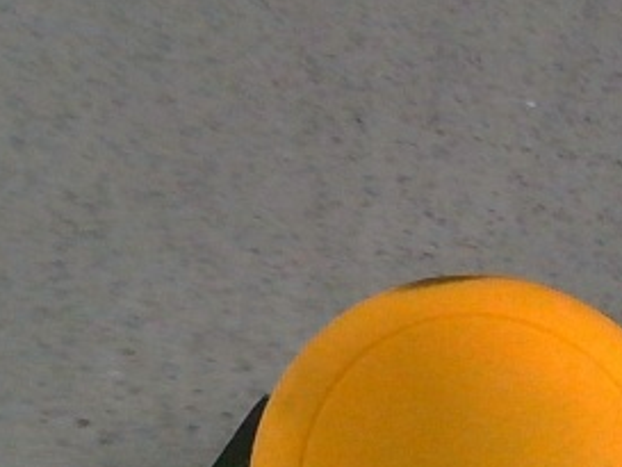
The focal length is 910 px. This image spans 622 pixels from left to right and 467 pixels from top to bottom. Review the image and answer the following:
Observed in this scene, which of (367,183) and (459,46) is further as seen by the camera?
(459,46)

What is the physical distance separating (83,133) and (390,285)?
12.0 centimetres

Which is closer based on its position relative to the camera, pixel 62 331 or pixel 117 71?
pixel 62 331

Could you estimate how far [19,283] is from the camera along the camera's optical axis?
0.282 meters

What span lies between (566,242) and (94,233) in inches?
5.97

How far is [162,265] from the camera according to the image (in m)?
0.286

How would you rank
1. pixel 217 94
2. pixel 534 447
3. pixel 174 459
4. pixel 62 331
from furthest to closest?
pixel 217 94 → pixel 62 331 → pixel 174 459 → pixel 534 447

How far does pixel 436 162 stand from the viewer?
312mm

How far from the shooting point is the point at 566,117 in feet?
1.063

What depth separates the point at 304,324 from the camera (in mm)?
275

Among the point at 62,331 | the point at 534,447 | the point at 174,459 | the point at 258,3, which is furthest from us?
the point at 258,3

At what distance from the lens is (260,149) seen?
0.314m

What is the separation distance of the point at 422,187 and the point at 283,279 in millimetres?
59

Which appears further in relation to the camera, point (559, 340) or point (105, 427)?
point (105, 427)

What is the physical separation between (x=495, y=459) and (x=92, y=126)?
0.269 metres

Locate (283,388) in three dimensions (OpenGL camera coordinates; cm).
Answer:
(-0.2, -1.3, -7.8)

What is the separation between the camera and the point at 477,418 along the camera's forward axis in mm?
74

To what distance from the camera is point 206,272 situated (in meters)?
0.286

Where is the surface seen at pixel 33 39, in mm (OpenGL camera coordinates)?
(-104, 73, -344)

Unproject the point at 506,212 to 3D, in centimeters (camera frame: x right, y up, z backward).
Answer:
(6.5, 0.7, -29.9)

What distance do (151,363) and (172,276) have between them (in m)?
0.030

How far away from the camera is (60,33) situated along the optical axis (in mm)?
347
